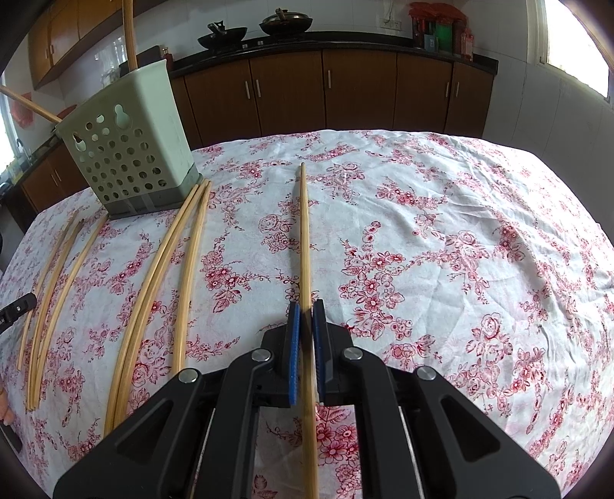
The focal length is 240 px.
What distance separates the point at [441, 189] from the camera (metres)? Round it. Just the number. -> 0.20
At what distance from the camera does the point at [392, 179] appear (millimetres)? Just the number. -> 217
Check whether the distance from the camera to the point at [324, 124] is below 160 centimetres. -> Yes
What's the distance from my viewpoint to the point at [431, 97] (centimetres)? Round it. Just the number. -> 106
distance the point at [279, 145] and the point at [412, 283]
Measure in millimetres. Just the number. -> 229
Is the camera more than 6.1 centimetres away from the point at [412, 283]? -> Yes
